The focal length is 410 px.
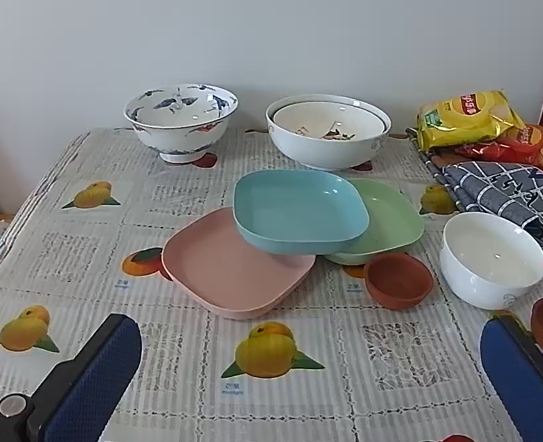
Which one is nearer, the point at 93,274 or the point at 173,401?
the point at 173,401

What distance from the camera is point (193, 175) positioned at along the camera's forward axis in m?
0.595

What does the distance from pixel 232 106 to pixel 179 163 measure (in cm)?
12.2

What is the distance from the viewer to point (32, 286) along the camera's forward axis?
400 mm

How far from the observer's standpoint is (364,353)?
352 millimetres

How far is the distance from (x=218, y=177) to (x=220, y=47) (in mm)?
247

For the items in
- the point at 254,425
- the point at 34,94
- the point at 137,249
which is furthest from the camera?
the point at 34,94

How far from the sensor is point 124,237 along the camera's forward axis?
475 mm

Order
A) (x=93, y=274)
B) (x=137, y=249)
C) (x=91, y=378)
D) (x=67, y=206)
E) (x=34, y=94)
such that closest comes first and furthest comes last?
(x=91, y=378), (x=93, y=274), (x=137, y=249), (x=67, y=206), (x=34, y=94)

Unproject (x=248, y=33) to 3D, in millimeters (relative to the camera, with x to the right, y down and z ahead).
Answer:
(-45, -321, 649)

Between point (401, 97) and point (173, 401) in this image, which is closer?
point (173, 401)

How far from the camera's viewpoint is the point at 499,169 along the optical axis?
21.48 inches

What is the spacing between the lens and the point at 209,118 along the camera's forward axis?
67.4 cm

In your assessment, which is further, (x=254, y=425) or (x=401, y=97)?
(x=401, y=97)

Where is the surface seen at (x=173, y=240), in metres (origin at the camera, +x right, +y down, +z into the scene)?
(-0.107, 0.022, 0.435)

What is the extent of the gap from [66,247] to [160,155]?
0.242m

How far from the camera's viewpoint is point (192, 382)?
32.5 centimetres

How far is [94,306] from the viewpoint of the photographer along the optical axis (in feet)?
1.265

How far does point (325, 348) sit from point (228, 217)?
195 mm

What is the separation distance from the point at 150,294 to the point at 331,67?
50.6 cm

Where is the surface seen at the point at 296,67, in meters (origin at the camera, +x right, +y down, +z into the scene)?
(0.041, -0.271, 0.687)

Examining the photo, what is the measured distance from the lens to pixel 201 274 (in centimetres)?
42.4

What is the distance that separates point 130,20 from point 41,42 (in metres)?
0.187
